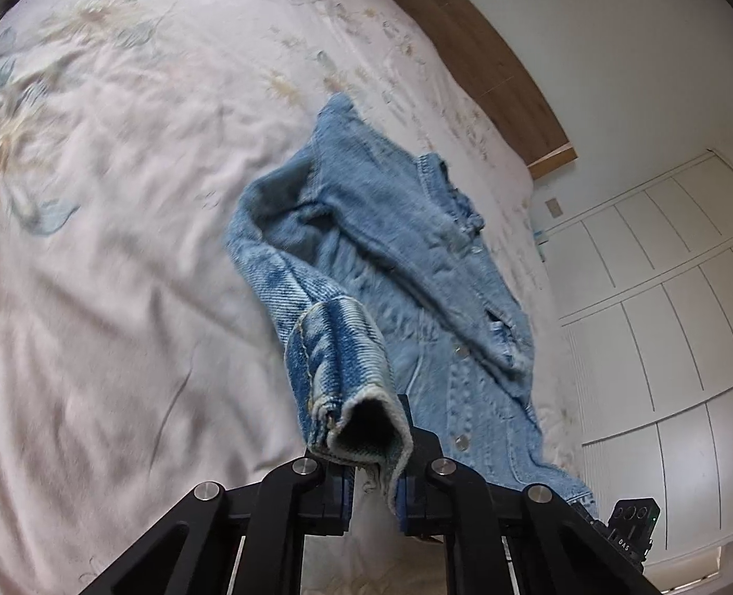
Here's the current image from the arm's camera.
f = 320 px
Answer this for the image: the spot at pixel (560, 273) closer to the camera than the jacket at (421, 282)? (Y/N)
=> N.
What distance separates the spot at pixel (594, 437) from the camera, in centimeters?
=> 117.1cm.
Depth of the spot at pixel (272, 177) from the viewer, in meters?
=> 0.229m.
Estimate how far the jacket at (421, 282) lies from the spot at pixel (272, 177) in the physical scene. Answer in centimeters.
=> 16.9cm.
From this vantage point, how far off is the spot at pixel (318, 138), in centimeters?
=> 28.9cm.
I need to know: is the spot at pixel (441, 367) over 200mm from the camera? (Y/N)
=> Y.
